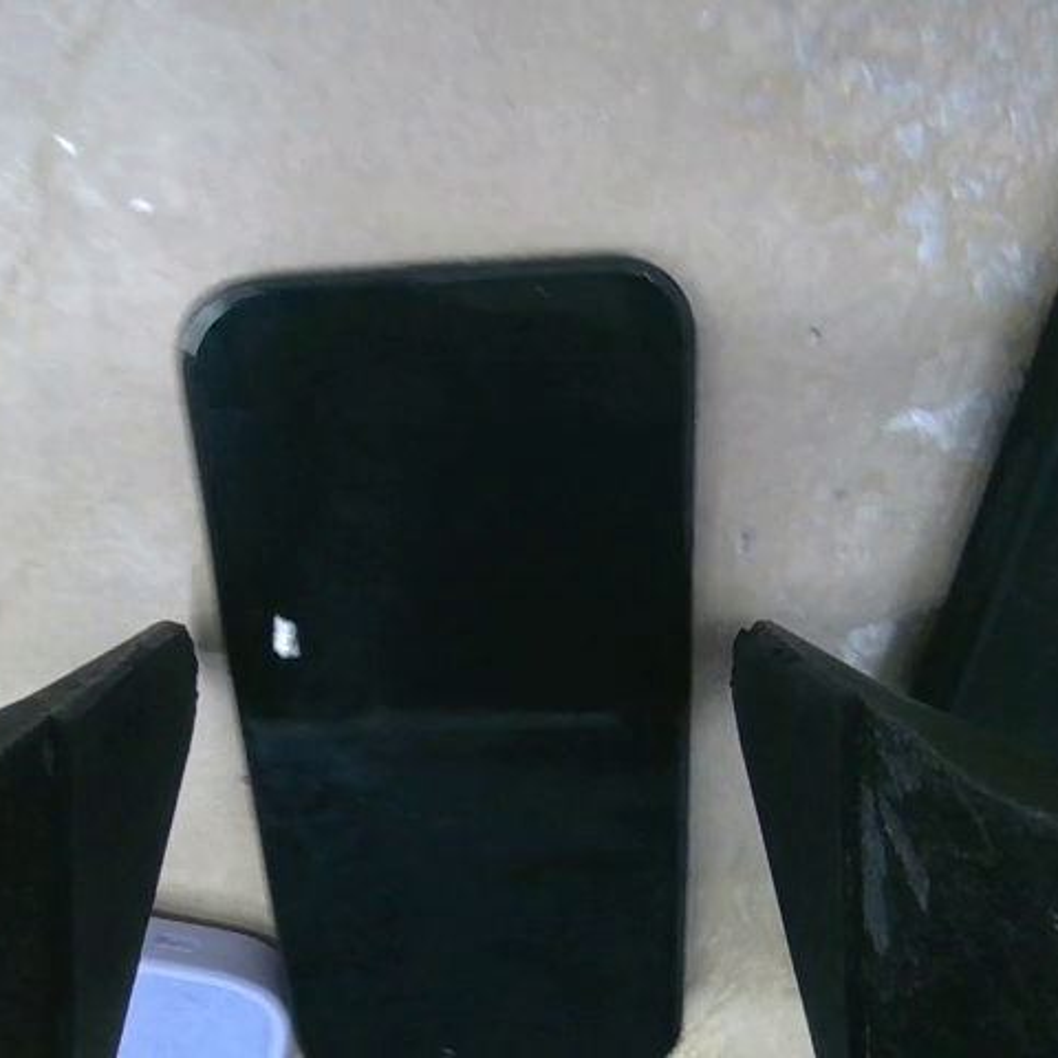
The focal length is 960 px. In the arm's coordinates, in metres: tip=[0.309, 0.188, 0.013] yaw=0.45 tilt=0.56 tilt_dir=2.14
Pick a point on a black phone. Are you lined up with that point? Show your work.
Black phone: at (446, 408)
Where the gripper would land: (463, 642)
Gap right in the image ≈ -0.002 m
Gap up in the image ≈ 0.038 m
Image right, in the arm's axes = (cos(yaw), sin(yaw)) = (cos(0.45), sin(0.45)) = (0.900, 0.435)
Image up, in the arm's axes = (-sin(yaw), cos(yaw)) = (-0.435, 0.900)
Move = gap right × image right + gap up × image up = -0.002 × (0.900, 0.435) + 0.038 × (-0.435, 0.900) = (-0.018, 0.033) m
New position = tip + move = (0.309, 0.188) + (-0.018, 0.033) = (0.291, 0.221) m
Distance to move = √((-0.018)² + 0.033²) = 0.038 m
Lined up (within 0.02 m)? 0.038 ≥ 0.02, so no
